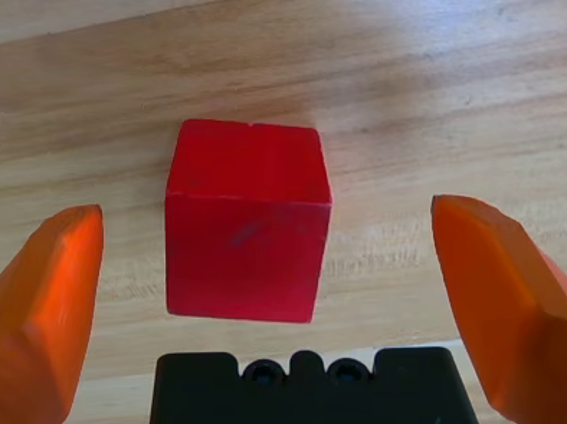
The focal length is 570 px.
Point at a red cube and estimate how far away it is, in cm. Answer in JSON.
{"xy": [249, 189], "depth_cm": 13.4}
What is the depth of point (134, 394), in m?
0.24
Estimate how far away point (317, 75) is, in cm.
15.9
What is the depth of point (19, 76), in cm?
16.2
